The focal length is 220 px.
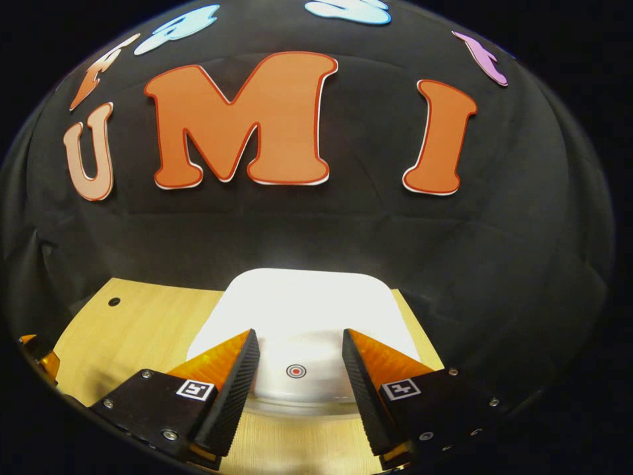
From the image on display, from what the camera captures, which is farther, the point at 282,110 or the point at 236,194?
the point at 236,194

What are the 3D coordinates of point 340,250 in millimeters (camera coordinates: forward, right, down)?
(486, 56, 33)

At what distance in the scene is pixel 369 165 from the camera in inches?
14.29

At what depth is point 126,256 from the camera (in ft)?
1.43

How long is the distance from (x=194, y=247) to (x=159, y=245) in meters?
0.11

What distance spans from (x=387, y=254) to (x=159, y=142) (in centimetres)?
58.4

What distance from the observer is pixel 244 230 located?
0.43 metres

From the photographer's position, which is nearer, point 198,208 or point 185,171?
point 185,171

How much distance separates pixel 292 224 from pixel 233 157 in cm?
19.2

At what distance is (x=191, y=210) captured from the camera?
1.264ft

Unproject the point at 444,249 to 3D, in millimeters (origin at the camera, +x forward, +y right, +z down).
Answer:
(516, 358, 35)

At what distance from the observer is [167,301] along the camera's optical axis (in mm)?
482

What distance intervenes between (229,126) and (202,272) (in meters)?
0.41

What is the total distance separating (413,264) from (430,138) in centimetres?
37.2

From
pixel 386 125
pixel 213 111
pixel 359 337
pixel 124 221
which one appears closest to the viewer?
pixel 359 337

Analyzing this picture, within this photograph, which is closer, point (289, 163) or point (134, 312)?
point (289, 163)

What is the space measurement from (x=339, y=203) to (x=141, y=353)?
60.9cm

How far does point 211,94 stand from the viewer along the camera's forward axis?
24.2 centimetres

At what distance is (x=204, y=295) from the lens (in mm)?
533

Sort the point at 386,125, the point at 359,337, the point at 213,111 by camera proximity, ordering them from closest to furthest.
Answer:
the point at 359,337 < the point at 213,111 < the point at 386,125

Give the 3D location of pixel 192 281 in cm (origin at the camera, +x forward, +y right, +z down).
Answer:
(51.5, -35.0, 14.0)

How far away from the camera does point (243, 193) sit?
0.38 meters

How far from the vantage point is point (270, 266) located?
1.639ft
